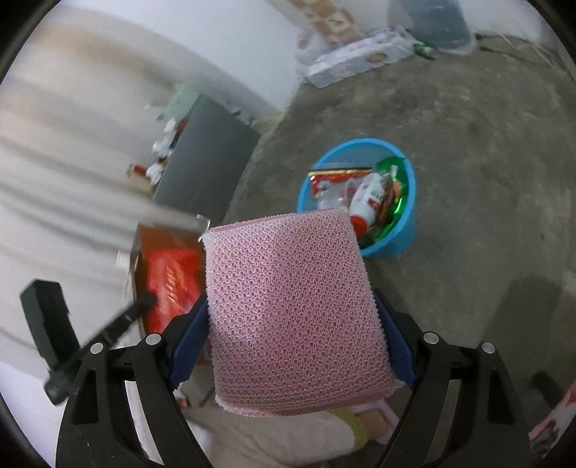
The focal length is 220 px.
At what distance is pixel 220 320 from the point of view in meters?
0.090

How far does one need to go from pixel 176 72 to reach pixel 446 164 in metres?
1.273

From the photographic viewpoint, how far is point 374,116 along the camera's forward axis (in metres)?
0.606

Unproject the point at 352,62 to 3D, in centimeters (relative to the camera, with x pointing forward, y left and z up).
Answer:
(73.7, -26.0, 77.0)

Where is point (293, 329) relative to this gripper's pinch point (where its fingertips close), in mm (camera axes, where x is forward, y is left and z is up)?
(-42, 1, -3)

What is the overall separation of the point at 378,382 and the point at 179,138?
1.084 meters

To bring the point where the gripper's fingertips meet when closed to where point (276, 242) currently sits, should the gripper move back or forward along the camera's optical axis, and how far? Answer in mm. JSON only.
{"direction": "back", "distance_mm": 23}

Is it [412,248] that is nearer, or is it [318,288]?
[318,288]

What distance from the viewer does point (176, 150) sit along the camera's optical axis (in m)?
0.849

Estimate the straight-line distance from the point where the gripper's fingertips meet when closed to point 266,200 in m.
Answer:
0.764

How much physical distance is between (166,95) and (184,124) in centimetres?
22.7

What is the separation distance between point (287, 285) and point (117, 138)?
4.429ft

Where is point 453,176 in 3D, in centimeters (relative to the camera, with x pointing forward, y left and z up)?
(40.1, -36.7, 13.6)

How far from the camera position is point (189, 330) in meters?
0.075

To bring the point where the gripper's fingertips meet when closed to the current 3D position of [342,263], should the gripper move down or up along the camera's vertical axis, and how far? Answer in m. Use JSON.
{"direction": "up", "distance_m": 0.024}

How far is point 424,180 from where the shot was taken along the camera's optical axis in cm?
45.5

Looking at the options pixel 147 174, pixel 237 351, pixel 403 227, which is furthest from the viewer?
pixel 147 174

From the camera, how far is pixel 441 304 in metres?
0.360

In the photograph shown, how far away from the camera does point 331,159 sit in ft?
1.422

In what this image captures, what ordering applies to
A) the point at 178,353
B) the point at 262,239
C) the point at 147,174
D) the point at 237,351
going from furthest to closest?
the point at 147,174
the point at 262,239
the point at 237,351
the point at 178,353

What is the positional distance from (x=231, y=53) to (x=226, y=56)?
0.030m

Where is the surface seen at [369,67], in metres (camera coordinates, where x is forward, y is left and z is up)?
(0.709, -0.323, 0.720)

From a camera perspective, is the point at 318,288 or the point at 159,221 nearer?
the point at 318,288

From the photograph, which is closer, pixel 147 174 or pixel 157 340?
pixel 157 340

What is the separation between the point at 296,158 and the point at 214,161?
1.410 feet

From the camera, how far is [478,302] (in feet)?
1.001

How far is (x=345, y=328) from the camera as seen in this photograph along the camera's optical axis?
0.086 metres
